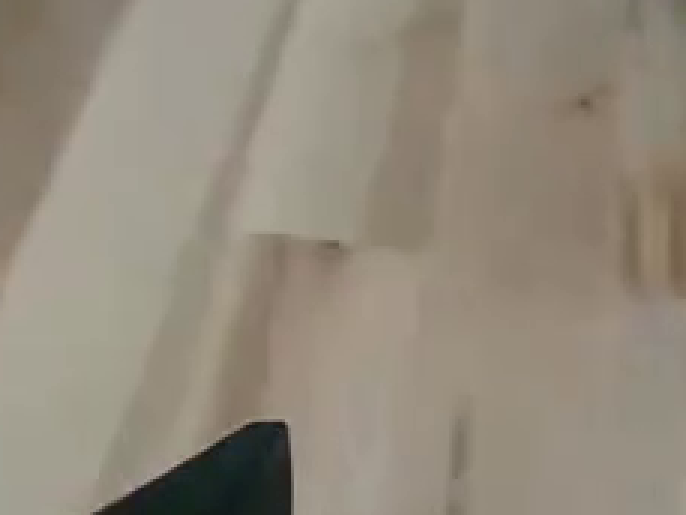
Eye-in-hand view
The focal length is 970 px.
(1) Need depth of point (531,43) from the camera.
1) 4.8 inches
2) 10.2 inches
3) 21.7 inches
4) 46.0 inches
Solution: 2
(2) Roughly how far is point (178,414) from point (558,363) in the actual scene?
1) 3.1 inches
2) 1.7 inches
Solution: 1
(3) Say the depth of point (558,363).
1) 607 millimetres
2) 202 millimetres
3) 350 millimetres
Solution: 2
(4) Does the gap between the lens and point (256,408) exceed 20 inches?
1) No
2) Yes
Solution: 1
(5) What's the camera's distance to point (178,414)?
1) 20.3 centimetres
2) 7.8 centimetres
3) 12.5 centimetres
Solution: 1
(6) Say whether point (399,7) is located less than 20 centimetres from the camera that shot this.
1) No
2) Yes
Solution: 1
